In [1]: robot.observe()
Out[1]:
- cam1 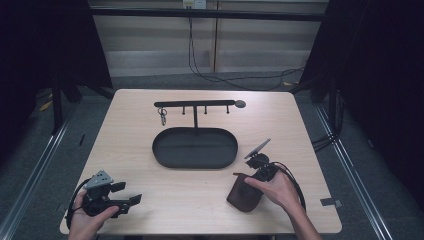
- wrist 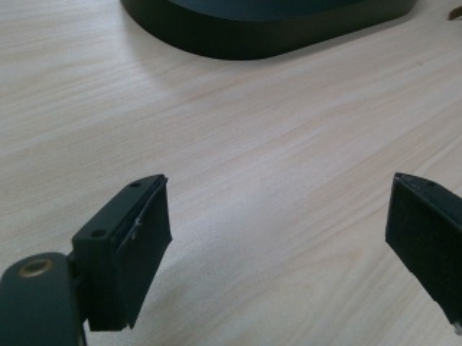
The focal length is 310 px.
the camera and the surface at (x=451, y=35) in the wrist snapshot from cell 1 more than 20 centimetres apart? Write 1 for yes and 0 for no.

1

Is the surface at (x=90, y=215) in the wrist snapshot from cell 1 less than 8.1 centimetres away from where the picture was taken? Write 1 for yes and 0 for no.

0

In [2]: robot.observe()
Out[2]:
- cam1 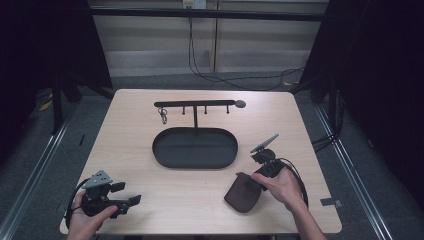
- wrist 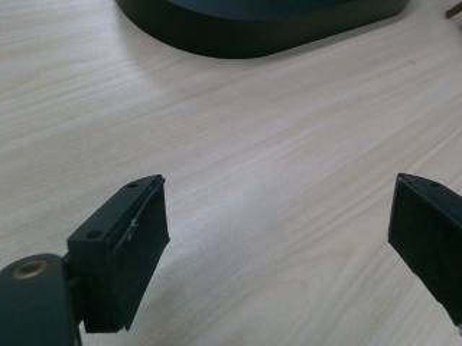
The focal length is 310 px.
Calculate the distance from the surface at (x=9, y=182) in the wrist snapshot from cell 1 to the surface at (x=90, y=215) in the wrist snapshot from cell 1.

3.9 centimetres

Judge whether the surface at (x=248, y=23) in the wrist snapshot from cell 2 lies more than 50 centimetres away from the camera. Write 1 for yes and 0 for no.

0

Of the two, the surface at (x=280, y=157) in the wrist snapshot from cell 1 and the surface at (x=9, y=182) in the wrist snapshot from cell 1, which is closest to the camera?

The surface at (x=9, y=182) in the wrist snapshot from cell 1

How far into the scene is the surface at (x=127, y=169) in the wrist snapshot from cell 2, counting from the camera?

15.6 centimetres

